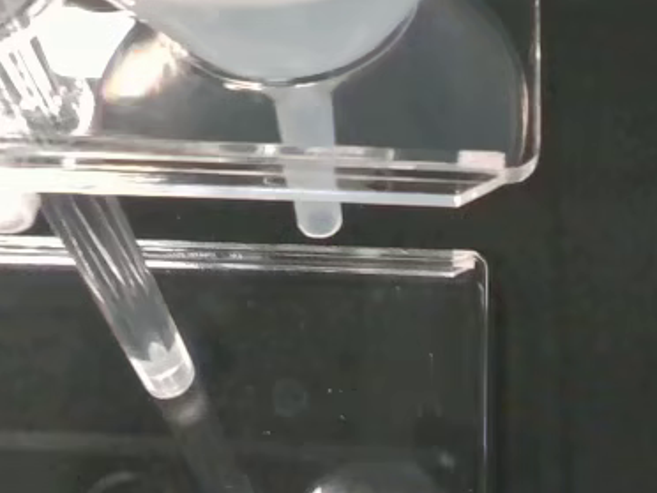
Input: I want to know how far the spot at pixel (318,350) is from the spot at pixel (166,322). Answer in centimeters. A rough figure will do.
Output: 6 cm
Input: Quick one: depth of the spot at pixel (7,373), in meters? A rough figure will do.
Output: 0.35 m
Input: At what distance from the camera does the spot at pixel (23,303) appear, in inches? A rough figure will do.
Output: 14 in
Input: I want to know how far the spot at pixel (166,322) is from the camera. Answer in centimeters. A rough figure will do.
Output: 31 cm
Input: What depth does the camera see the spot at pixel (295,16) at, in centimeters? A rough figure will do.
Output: 14 cm
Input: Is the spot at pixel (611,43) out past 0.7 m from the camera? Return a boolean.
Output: false
